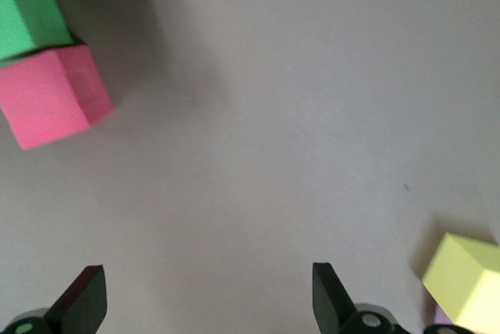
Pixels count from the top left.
Q1. For the pink block at column 50, row 94, is its width over 3 centimetres? Answer yes or no.
A1. Yes.

Q2. Which sits in front relative to the camera, the pink block at column 50, row 94 or the yellow block at column 473, row 277?
A2. The pink block.

